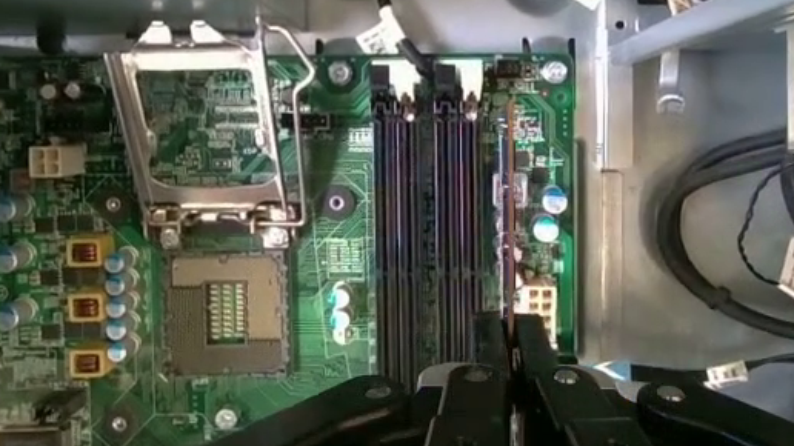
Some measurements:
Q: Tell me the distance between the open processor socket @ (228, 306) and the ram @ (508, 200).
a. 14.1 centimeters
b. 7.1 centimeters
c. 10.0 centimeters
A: c
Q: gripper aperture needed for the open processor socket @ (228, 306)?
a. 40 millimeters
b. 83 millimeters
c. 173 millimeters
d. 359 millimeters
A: a
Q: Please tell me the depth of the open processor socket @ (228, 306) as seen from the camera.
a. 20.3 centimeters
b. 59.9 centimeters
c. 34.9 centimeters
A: a
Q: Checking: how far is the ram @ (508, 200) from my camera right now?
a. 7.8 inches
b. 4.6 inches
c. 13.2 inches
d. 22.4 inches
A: a
